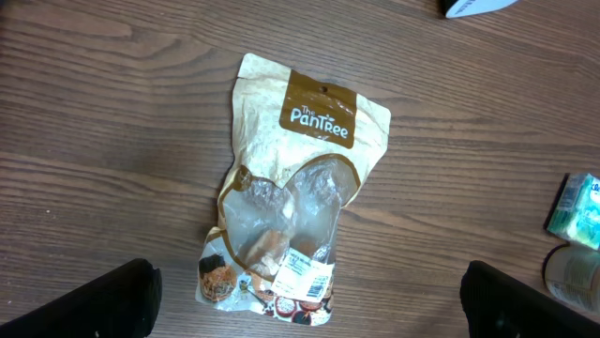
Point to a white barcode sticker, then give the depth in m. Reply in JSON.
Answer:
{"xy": [305, 273], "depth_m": 0.266}

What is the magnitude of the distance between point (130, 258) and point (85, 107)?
0.442ft

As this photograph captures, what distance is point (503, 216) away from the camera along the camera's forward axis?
35.3cm

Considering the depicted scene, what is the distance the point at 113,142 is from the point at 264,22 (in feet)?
0.56

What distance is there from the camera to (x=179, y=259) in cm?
27.6

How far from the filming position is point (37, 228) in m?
0.25

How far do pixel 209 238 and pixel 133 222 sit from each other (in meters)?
0.07

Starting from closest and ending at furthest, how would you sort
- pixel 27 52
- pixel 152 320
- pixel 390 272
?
pixel 152 320, pixel 27 52, pixel 390 272

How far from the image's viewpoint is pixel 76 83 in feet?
0.82

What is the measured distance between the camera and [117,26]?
0.26 meters

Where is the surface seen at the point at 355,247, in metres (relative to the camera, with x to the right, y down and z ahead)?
(0.056, 0.080, 0.314)

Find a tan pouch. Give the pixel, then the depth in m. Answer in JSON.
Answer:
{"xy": [300, 189], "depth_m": 0.259}

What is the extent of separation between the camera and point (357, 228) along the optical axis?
1.028 ft

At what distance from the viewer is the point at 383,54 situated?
31.1 cm

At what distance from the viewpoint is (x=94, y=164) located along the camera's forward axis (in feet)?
0.84

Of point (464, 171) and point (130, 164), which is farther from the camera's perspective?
point (464, 171)

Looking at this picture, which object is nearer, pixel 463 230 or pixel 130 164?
pixel 130 164

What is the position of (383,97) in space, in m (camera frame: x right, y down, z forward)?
(0.085, -0.075, 0.313)

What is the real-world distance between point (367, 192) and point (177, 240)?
188mm
